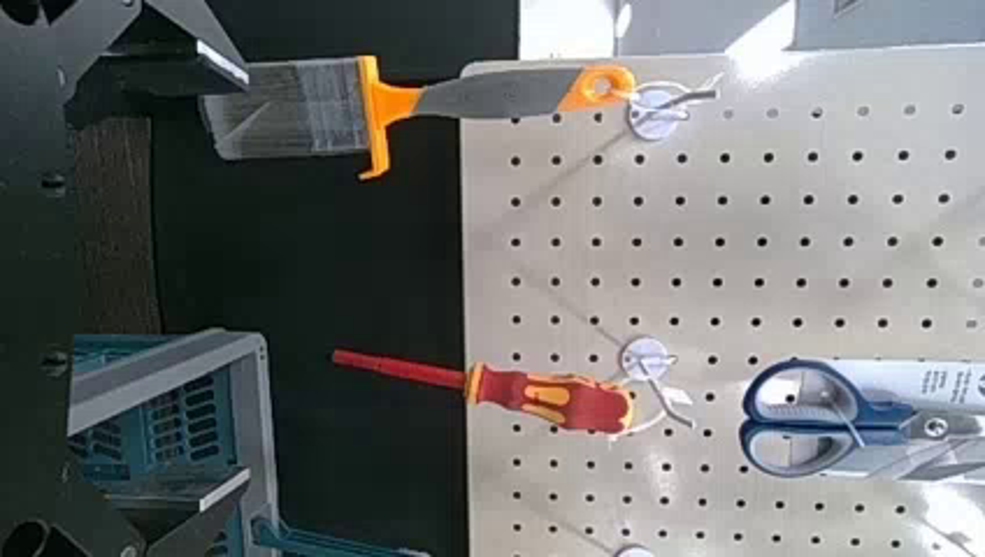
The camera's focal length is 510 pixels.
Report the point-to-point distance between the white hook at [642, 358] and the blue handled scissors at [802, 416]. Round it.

~11cm

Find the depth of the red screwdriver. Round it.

~29cm

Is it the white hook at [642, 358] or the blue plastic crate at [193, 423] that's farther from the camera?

The white hook

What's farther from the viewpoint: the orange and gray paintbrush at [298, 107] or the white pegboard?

The white pegboard

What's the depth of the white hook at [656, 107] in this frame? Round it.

~34cm

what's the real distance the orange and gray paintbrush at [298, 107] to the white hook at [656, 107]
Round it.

~23cm

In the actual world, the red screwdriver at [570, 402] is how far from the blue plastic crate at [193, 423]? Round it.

~23cm

